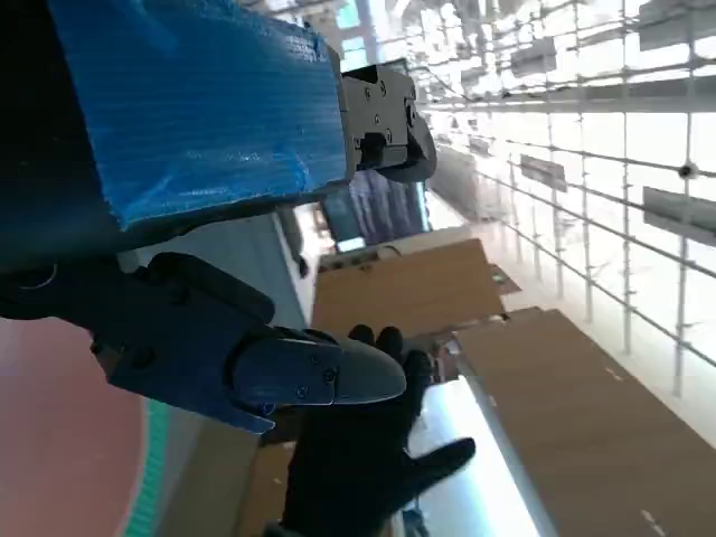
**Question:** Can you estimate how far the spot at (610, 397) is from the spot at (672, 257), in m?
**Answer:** 0.93m

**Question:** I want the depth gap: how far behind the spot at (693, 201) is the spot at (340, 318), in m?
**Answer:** 1.49m

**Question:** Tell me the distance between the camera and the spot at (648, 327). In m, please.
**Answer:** 2.87m

